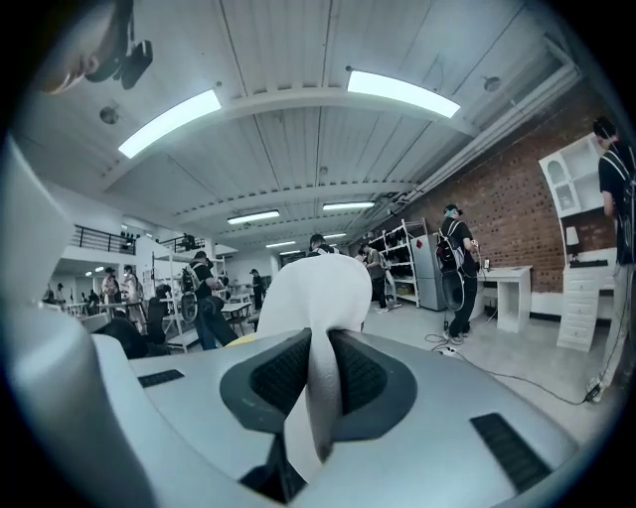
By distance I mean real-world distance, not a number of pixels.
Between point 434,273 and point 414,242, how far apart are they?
2.507 feet

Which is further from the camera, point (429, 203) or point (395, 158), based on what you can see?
point (429, 203)

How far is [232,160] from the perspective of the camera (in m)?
1.770

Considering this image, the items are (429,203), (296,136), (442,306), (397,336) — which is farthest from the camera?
(429,203)

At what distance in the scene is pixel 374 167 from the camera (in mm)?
2501

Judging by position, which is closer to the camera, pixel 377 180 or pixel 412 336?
pixel 412 336

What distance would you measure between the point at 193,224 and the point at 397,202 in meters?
5.540

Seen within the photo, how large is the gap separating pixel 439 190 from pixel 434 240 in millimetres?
1080

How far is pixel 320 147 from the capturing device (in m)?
1.894

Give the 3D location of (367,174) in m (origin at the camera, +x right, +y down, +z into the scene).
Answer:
(0.906, -1.628, 2.713)

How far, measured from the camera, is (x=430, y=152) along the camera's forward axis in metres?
2.009

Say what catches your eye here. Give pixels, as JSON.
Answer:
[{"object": "cushion", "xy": [312, 289]}]

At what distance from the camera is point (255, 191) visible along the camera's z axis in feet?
9.058

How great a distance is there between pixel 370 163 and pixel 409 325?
2.939 meters

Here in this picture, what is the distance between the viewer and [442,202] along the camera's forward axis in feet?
8.163

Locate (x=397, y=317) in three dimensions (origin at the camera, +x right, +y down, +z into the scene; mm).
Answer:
(1502, 1257, 2686)

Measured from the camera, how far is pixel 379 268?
3134 mm

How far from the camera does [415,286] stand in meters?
2.931
